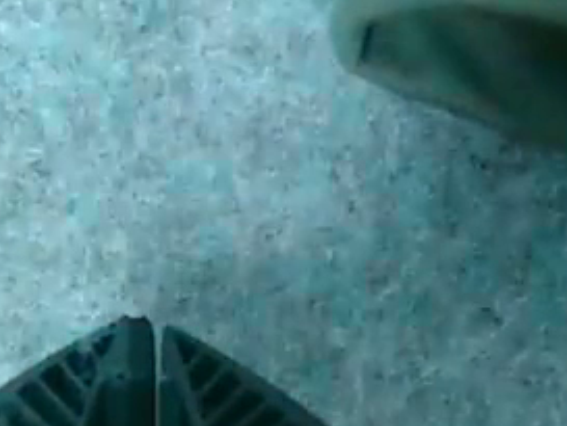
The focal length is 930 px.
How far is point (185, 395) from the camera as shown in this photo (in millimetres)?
114

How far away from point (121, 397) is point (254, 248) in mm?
32

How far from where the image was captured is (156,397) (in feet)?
0.399

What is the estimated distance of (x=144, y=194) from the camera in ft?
0.451

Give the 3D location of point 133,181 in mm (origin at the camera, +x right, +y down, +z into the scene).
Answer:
(-22, -5, 138)

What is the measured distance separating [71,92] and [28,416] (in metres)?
0.052

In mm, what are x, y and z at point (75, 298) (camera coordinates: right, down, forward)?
(-30, 13, 136)

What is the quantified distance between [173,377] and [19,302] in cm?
3.1

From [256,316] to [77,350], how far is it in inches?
1.12

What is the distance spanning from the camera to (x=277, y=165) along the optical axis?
0.139 metres

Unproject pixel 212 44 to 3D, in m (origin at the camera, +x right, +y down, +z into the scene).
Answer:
(-0.011, -0.025, 0.140)

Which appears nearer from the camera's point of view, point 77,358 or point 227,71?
point 77,358

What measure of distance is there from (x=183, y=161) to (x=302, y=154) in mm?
18

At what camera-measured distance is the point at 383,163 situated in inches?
5.50

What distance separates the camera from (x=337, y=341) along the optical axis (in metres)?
0.138

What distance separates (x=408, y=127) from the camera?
14.0 centimetres

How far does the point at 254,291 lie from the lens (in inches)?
5.41

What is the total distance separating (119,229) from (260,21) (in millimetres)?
38

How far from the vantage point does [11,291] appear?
13.5 cm
